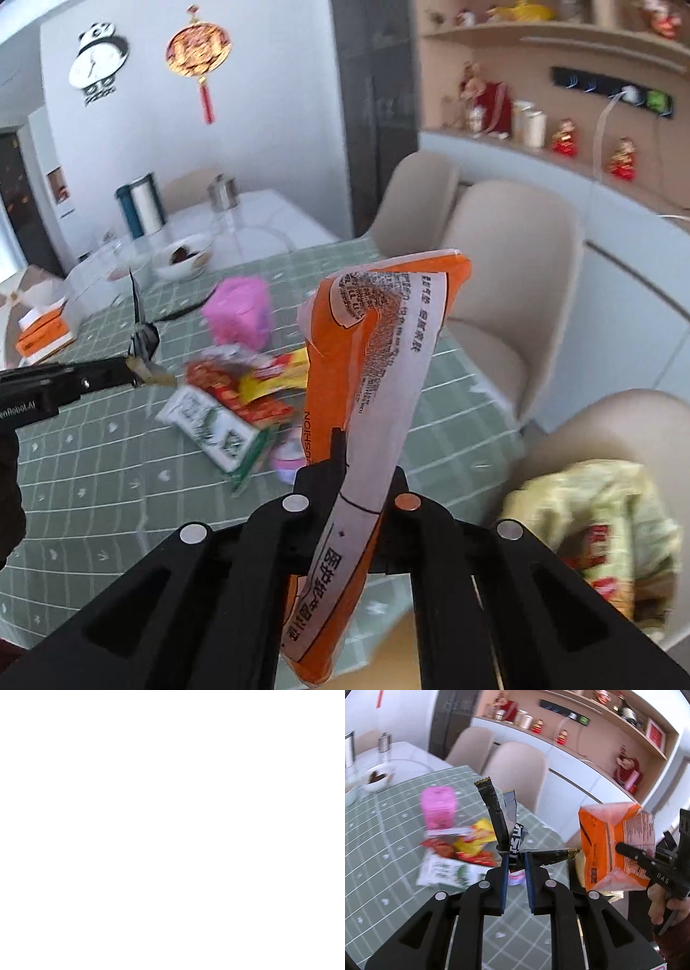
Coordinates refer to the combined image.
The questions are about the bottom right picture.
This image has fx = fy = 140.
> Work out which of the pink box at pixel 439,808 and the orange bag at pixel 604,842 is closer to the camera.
The orange bag is closer.
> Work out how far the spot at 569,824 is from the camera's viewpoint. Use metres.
Depth: 1.168 metres.
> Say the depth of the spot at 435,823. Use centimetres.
Estimated at 28.7 centimetres.
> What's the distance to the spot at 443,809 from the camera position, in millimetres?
Around 267 millimetres.
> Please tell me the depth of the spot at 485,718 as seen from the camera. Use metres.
Depth: 0.987 metres.
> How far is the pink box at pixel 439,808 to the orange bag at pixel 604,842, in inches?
Close to 12.3 inches.
